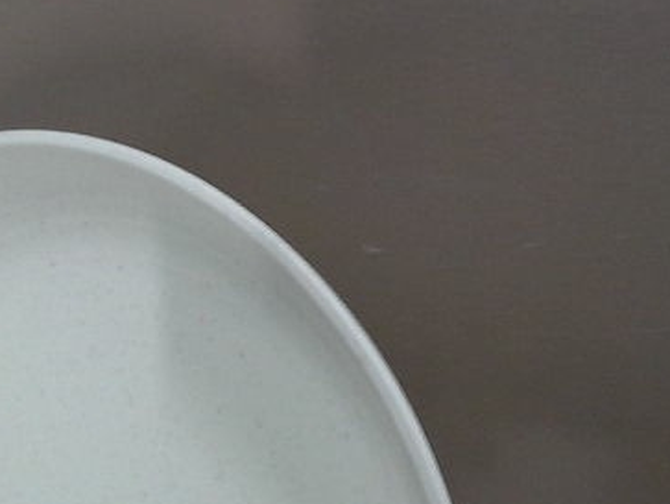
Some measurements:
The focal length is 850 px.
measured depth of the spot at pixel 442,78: 8.3 inches
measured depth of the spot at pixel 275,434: 7.6 inches
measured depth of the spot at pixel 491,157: 8.2 inches
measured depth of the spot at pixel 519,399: 8.3 inches
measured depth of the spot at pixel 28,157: 7.8 inches
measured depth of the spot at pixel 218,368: 7.7 inches
